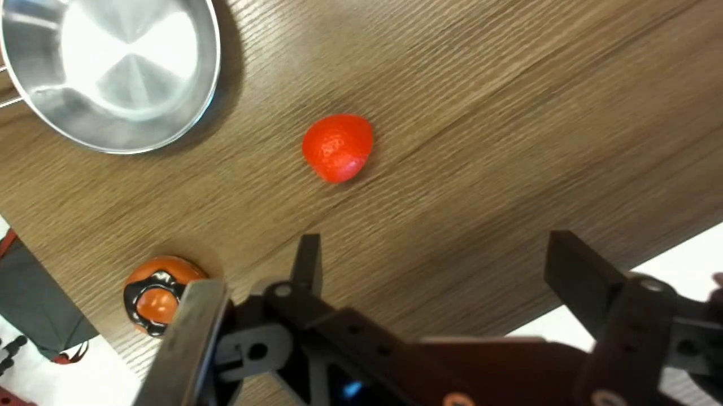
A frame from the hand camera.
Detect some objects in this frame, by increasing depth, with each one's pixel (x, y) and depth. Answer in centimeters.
red toy strawberry: [337, 147], 25.5 cm
stainless steel pan: [115, 76], 28.0 cm

